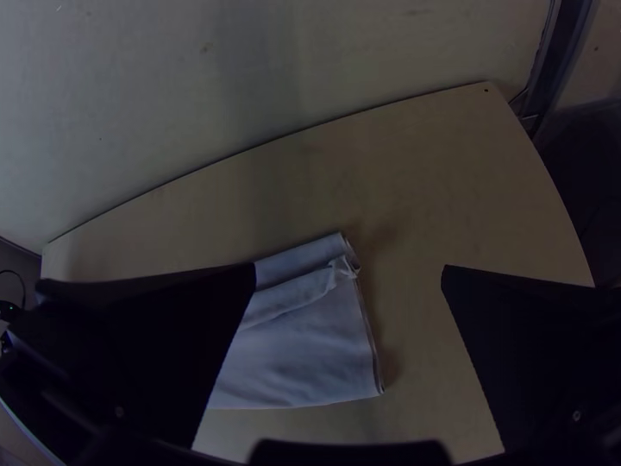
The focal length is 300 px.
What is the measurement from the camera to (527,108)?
17.30 inches

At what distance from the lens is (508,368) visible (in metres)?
0.06

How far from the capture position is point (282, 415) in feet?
1.05

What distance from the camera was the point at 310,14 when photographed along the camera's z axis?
268mm

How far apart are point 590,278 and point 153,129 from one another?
0.65 m

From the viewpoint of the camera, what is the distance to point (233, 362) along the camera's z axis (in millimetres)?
358

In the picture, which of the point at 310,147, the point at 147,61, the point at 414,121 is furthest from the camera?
the point at 310,147

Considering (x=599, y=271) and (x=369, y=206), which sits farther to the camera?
(x=599, y=271)

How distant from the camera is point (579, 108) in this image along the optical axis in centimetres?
42.9

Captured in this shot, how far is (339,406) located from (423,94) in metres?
0.46

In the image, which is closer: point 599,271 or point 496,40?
point 496,40

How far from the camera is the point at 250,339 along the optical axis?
1.168ft

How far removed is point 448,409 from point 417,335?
0.10 metres

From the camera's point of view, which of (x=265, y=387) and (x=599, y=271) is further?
(x=599, y=271)

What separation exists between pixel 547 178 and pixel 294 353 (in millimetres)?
396

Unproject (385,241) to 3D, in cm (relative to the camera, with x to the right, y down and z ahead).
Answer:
(8.9, 1.1, 34.7)

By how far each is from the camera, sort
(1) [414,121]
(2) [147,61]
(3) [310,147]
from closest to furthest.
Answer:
(2) [147,61]
(1) [414,121]
(3) [310,147]

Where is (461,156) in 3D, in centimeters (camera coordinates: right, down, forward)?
(19.8, -9.8, 34.4)

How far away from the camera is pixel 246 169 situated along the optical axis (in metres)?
0.44

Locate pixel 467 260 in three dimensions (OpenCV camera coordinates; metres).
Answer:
(0.179, 0.036, 0.309)

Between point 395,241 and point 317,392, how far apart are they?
8.09 inches

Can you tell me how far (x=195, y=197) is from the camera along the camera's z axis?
46.1cm

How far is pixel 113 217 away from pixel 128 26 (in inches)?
16.09
